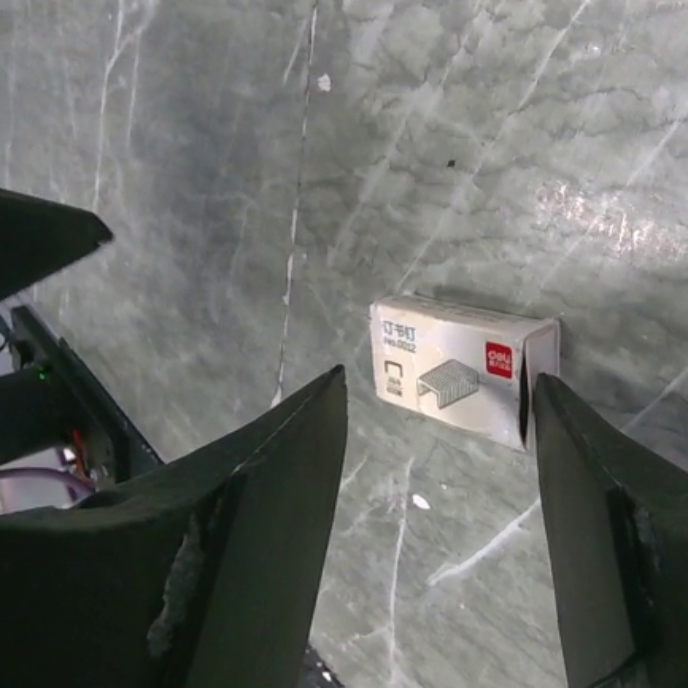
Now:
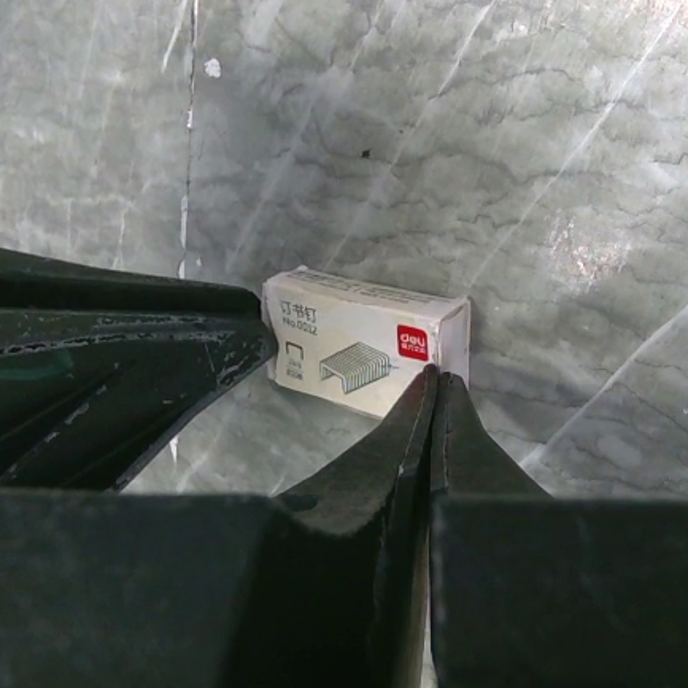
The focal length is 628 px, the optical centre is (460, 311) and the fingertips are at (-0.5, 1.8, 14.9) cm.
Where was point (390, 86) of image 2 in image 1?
[474, 102]
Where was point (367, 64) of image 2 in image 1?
[456, 81]
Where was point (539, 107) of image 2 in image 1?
[609, 124]
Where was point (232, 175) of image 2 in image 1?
[336, 179]
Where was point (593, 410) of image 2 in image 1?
[648, 418]
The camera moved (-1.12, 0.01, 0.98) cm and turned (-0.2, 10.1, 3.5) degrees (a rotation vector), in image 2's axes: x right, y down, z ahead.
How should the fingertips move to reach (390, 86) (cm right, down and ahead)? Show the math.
In image 1: (474, 102)
Lens distortion: small
Without the rotation = (474, 102) rotated by (0.2, -10.1, -3.5) degrees = (349, 100)
Disparity in x = 349 − 390 = -41 px
Pixels from centre = 349 − 460 = -111 px
Depth = (focal length × move right − pixels from centre × move ahead) / disparity = (628 × (-1.12) − (-111) × 0.98) / (-41) = (-703.36 − (-108.78)) / (-41) = -594.58 / (-41) = 14.5 cm
Right of the camera = (x − centre x) × depth / focal length = (390 − 460) × 14.5 / 628 = -1.6 cm
Down from the camera = (y − centre y) × depth / focal length = (86 − 311) × 14.5 / 628 = -5.2 cm
Offset = (right, down, depth) − fingertips = (-1.6, -5.2, 14.5) − (-0.5, 1.8, 14.9) = (-1.1, -7.0, -0.4) cm
Is that point where the fingertips would close? no
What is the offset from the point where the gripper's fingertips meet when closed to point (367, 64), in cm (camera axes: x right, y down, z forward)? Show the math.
In image 1: (456, 81)
Lens distortion: small
Without the rotation = (456, 81) rotated by (0.2, -10.1, -3.5) degrees = (329, 78)
Disparity in x = 329 − 367 = -38 px
Pixels from centre = 329 − 460 = -131 px
Depth = (focal length × move right − pixels from centre × move ahead) / disparity = (628 × (-1.12) − (-131) × 0.98) / (-38) = (-703.36 − (-128.38)) / (-38) = -574.98 / (-38) = 15.1 cm
Right of the camera = (x − centre x) × depth / focal length = (367 − 460) × 15.1 / 628 = -2.2 cm
Down from the camera = (y − centre y) × depth / focal length = (64 − 311) × 15.1 / 628 = -5.9 cm
Offset = (right, down, depth) − fingertips = (-2.2, -5.9, 15.1) − (-0.5, 1.8, 14.9) = (-1.7, -7.7, 0.2) cm
Is that point where the fingertips would close? no
